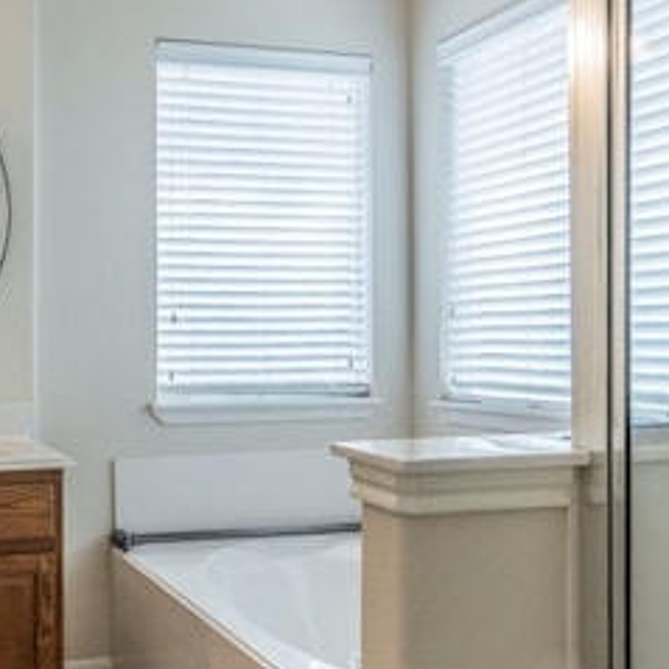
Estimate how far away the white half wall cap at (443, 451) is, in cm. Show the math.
Edges: (344, 459), (576, 450)
True size ≈ 34.8 cm
Apparent size = √((576 − 344)² + (459 − 450)²) = 232 px
Focal length ≈ 1020 px
Depth = focal length × true size ÷ apparent size = 1020 × 34.8 ÷ 232 = 153.0 cm
